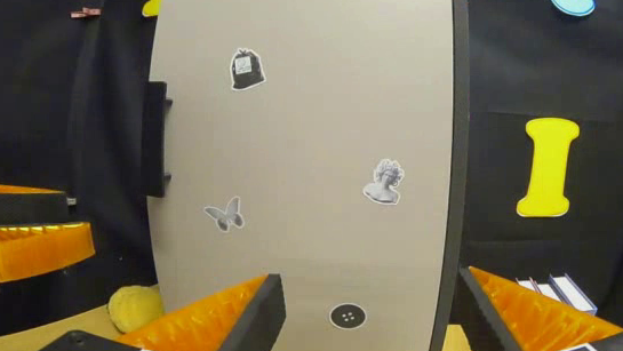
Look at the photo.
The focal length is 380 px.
Tell me the depth offset from the spot at 368,156 to the spot at 564,254. I need it in mm.
~489 mm.
The spot at 335,344 and the door at 314,149: distance? I need it in mm.
~273 mm.
Estimate the distance from the camera to the handle at 156,137. I need it in mm.
~413 mm.
